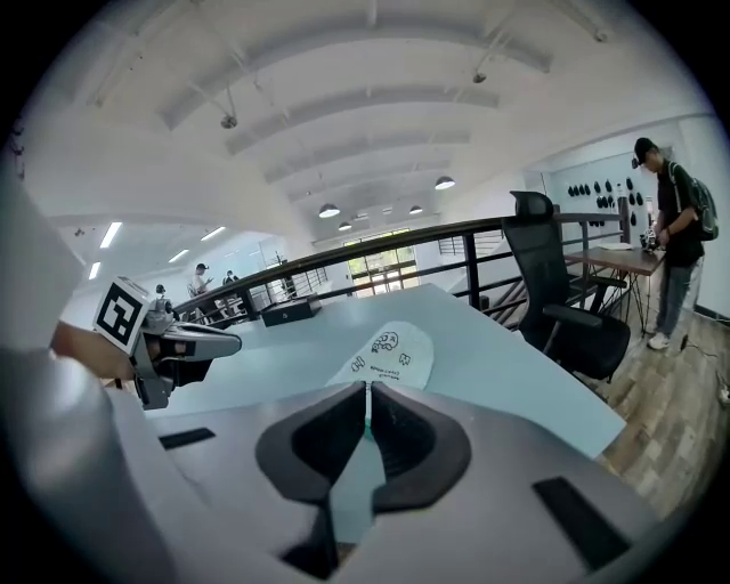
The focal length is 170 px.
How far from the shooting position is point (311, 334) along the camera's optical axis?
1.810 ft

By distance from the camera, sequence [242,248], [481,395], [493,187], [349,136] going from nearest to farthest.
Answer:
1. [481,395]
2. [349,136]
3. [493,187]
4. [242,248]

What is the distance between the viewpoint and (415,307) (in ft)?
1.92

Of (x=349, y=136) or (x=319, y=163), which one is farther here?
(x=319, y=163)

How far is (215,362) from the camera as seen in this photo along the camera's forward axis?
472mm

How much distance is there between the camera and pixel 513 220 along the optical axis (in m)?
0.68

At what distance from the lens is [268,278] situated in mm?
944

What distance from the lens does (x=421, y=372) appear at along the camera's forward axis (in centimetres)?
25.9

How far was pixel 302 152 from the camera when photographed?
10.436 feet

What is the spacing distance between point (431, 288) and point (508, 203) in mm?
4663

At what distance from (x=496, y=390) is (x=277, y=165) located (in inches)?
201.89

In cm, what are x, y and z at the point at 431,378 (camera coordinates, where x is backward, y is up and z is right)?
(-26.0, -13.8, 10.7)

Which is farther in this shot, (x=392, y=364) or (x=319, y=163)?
(x=319, y=163)

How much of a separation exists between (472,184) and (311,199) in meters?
5.14

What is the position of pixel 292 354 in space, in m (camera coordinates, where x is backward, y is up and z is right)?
(-0.445, -0.165, -0.208)

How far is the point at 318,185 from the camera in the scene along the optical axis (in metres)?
4.58

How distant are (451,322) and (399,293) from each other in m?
0.39

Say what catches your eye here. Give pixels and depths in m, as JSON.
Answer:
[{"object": "pouch", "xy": [388, 353], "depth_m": 0.280}]
